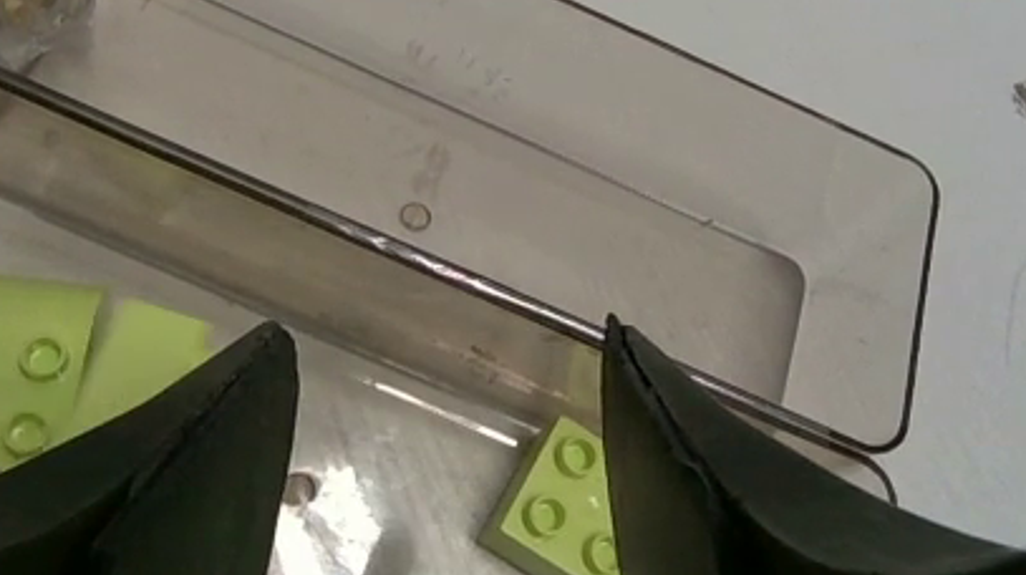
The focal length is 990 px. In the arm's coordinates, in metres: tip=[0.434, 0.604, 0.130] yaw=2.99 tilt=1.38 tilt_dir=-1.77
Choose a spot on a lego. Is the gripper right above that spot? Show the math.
Lego: pixel (550, 528)
Where the gripper would land: (352, 499)
Error right in the picture ≈ 0.043 m
Error up in the picture ≈ -0.009 m
Picture right, in the arm's axes = (cos(yaw), sin(yaw)) = (cos(2.99), sin(2.99)) = (-0.989, 0.151)
Picture up, in the arm's axes = (-sin(yaw), cos(yaw)) = (-0.151, -0.989)
Move = error right × picture right + error up × picture up = 0.043 × (-0.989, 0.151) + (-0.009) × (-0.151, -0.989) = (-0.041, 0.015) m
Goal = tip + move = (0.434, 0.604) + (-0.041, 0.015) = (0.393, 0.619) m
Distance to move = √((-0.041)² + 0.015²) = 0.044 m
Lined up (within 0.02 m)? 0.044 ≥ 0.02, so no
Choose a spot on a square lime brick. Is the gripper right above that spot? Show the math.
Square lime brick: pixel (1, 377)
Where the gripper would land: (352, 499)
Error right in the picture ≈ -0.077 m
Error up in the picture ≈ 0.015 m
Picture right, in the arm's axes = (cos(yaw), sin(yaw)) = (cos(2.99), sin(2.99)) = (-0.989, 0.151)
Picture up, in the arm's axes = (-sin(yaw), cos(yaw)) = (-0.151, -0.989)
Move = error right × picture right + error up × picture up = -0.077 × (-0.989, 0.151) + 0.015 × (-0.151, -0.989) = (0.074, -0.026) m
Goal = tip + move = (0.434, 0.604) + (0.074, -0.026) = (0.508, 0.578) m
Distance to move = √(0.074² + (-0.026)²) = 0.078 m
Lined up (within 0.02 m)? 0.078 ≥ 0.02, so no
